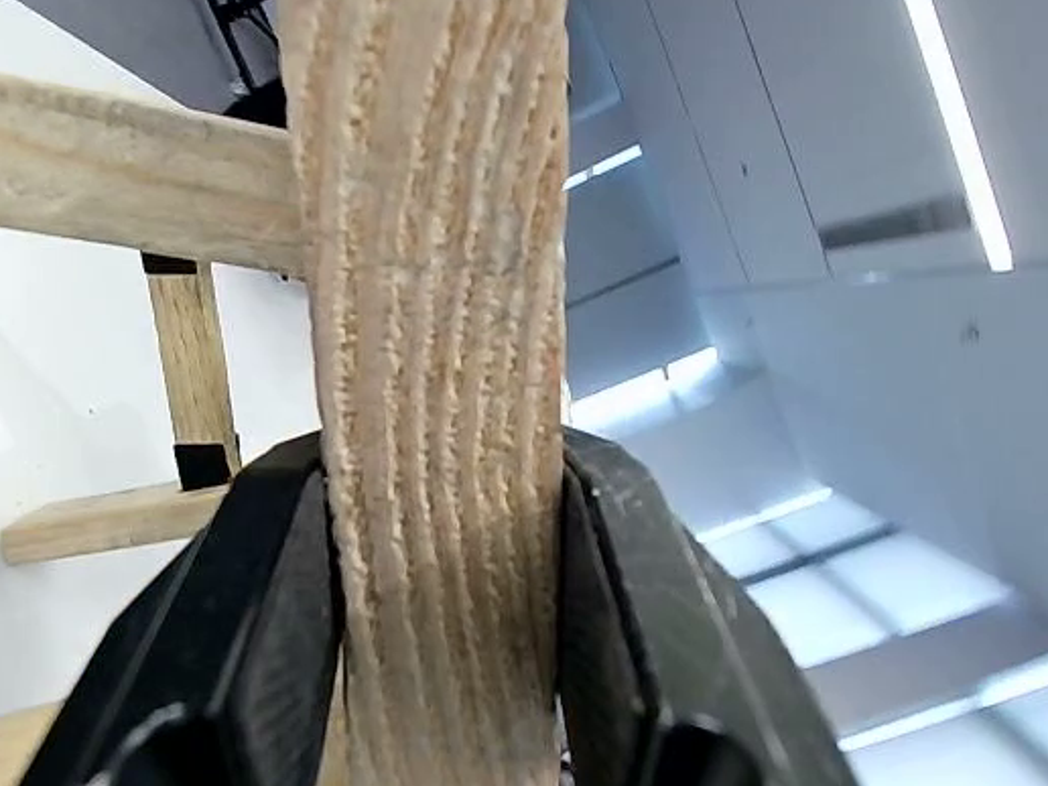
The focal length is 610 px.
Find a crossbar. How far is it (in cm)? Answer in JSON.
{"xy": [17, 147], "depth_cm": 8.4}
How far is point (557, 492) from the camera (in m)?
0.075
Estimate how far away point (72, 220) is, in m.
0.090
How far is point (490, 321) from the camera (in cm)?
7.2
